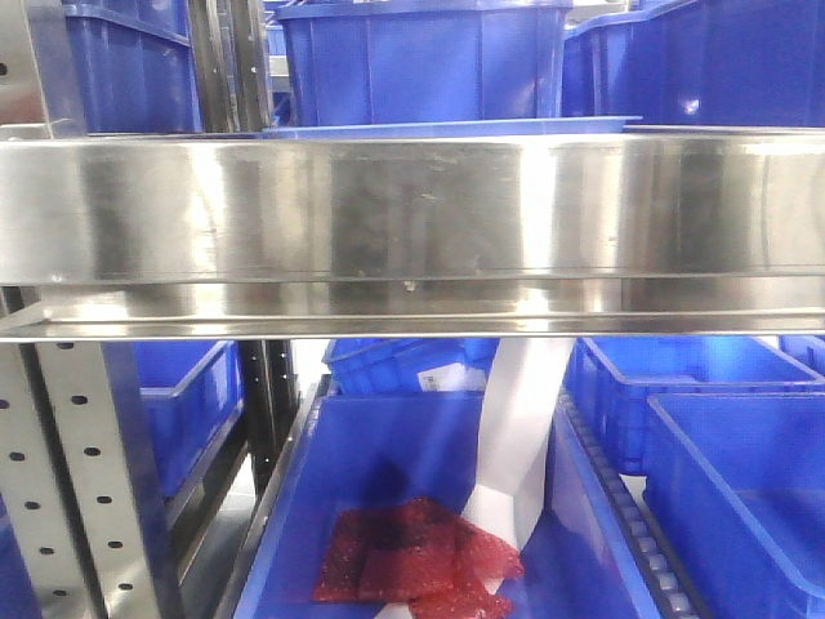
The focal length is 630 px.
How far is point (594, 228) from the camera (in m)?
0.308
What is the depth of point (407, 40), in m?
0.767
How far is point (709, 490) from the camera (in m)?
0.756
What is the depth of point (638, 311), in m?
0.351
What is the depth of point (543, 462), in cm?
87.8
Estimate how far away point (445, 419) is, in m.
0.923
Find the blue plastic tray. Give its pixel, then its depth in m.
(560, 123), 0.538 m
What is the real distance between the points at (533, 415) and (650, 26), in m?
0.552
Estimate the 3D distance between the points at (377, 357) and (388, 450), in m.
0.139
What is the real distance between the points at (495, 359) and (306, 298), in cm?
61.8
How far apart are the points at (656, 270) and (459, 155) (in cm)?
11.4
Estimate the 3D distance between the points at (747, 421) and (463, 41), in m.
0.675
